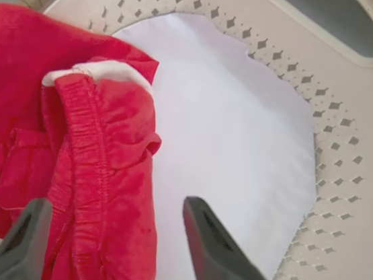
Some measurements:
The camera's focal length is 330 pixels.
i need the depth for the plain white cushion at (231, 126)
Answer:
269 millimetres.
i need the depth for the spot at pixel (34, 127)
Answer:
182 millimetres.
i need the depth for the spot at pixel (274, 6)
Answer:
222 millimetres.
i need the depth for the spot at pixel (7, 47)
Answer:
157 millimetres.
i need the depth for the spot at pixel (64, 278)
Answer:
151 millimetres.
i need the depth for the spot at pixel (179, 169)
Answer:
256 millimetres.
